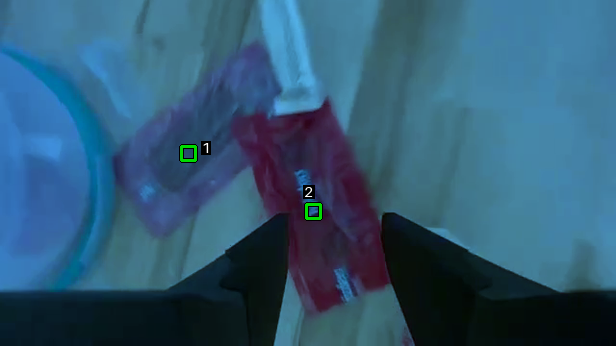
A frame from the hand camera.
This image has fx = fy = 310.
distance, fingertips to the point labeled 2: 5.1cm.
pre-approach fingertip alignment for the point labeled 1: Left 7.5cm, up 1.0cm.
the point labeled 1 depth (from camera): 16.5cm.
